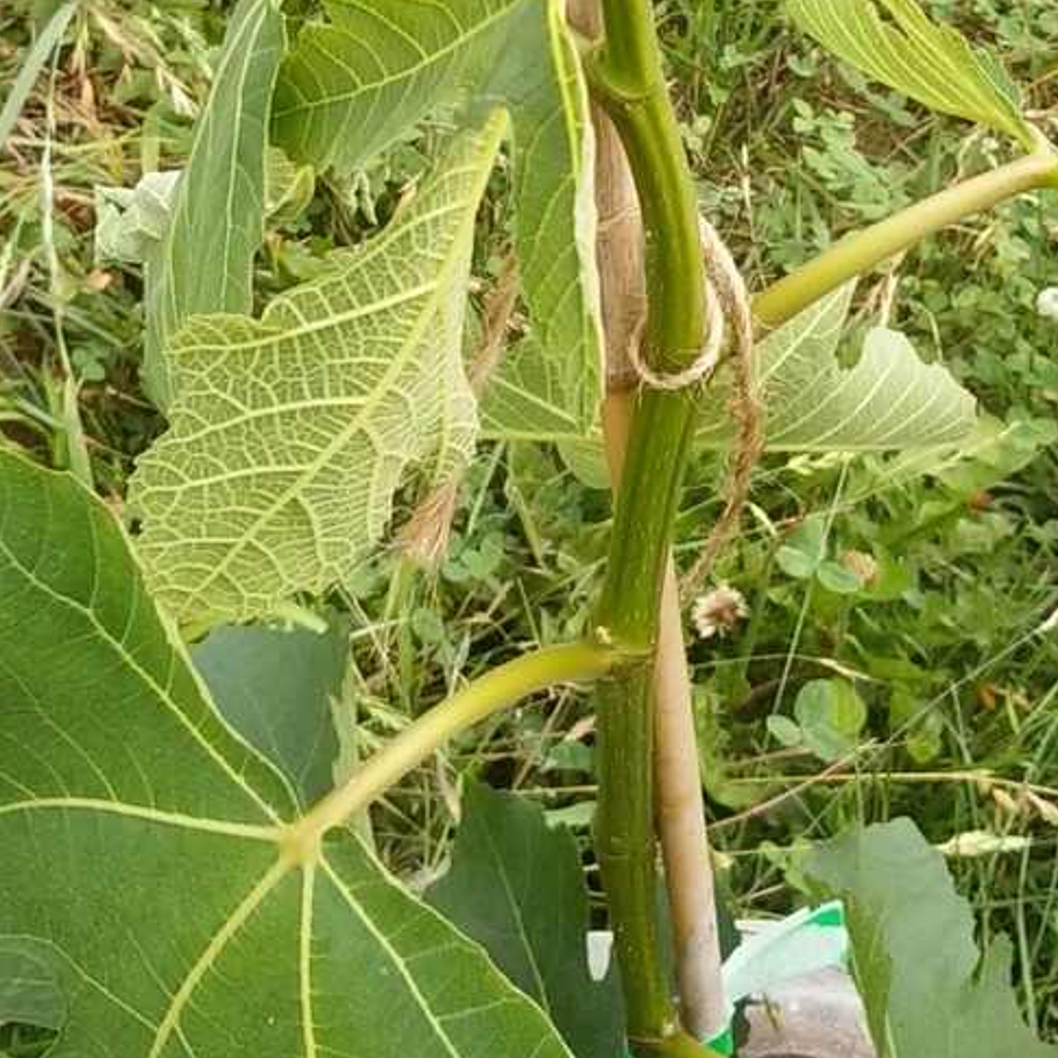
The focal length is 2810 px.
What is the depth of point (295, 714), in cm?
88.7
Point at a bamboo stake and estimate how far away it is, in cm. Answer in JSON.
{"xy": [668, 642], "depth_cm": 79.5}
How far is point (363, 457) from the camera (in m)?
0.65
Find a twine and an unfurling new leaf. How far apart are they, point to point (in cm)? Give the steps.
Twine: at (742, 400), depth ~ 77.3 cm
Unfurling new leaf: at (470, 83), depth ~ 69.6 cm
Offset in the image plane ~ 11.1 cm
Depth offset = 77.3 - 69.6 = 7.7 cm
Straight-line distance = sqrt(offset in the image plane**2 + depth offset**2) = sqrt(11.1**2 + 7.7**2) = 13.5 cm
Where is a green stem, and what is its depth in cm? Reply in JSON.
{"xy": [655, 411], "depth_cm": 73.2}
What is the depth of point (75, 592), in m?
0.69
